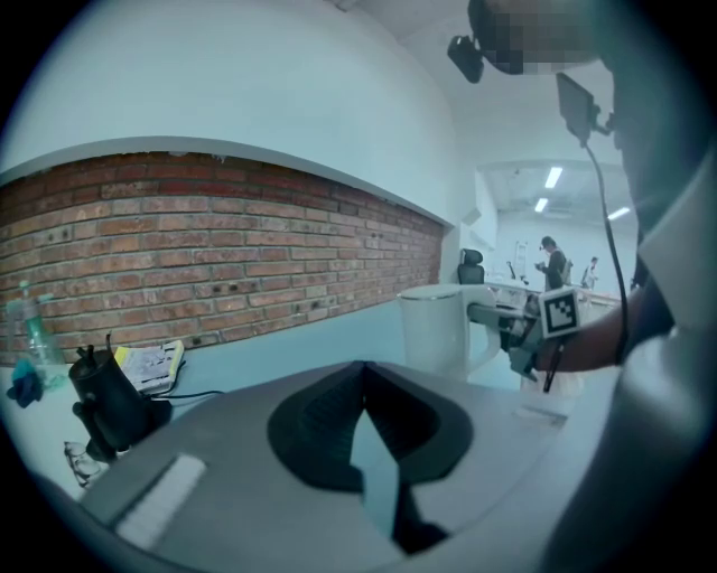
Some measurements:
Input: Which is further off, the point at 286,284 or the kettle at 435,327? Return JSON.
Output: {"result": "point at 286,284"}
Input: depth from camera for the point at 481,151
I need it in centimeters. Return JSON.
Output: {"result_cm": 131.7}
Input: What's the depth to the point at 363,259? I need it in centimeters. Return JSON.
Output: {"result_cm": 93.8}
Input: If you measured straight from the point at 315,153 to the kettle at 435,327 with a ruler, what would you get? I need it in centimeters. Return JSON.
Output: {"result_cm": 65.6}
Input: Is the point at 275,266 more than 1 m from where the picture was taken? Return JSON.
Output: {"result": false}
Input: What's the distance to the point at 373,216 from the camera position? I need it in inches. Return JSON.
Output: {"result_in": 36.9}
